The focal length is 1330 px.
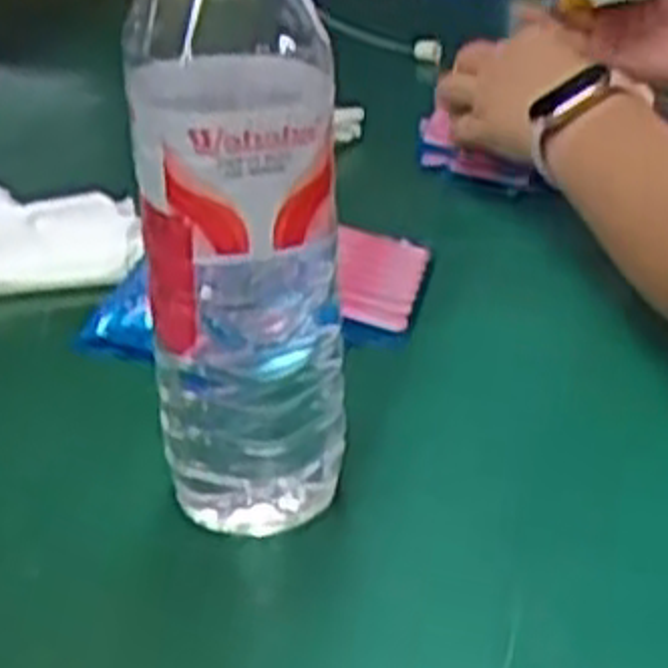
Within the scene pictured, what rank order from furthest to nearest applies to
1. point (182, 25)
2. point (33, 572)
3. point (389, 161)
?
point (389, 161) → point (33, 572) → point (182, 25)

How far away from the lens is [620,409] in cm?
56.8

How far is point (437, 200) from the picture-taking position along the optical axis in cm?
81.5

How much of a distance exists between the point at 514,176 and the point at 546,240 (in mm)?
125

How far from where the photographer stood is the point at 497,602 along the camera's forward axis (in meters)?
0.510

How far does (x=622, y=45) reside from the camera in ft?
2.774

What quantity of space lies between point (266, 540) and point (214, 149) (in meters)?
0.142

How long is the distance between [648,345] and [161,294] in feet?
0.761

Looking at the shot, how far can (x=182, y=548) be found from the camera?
18.59 inches

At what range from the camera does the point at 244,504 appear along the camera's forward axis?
0.478 metres

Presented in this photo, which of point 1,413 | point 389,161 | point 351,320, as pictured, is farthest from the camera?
point 389,161

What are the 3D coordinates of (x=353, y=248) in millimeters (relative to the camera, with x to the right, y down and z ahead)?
(10, -44, 691)

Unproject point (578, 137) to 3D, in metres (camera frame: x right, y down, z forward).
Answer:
(0.121, -0.097, 0.661)

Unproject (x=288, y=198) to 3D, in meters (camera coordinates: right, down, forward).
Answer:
(-0.014, -0.042, 0.420)

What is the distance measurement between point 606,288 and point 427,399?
98 mm

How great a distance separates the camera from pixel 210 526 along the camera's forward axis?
48.6 cm

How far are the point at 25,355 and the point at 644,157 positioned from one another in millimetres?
300

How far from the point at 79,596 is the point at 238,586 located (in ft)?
0.175

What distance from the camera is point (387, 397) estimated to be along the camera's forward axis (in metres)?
0.576

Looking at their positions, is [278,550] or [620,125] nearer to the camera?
[278,550]

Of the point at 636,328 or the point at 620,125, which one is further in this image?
the point at 620,125

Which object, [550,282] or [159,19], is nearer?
[159,19]

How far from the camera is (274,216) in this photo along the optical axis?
419mm
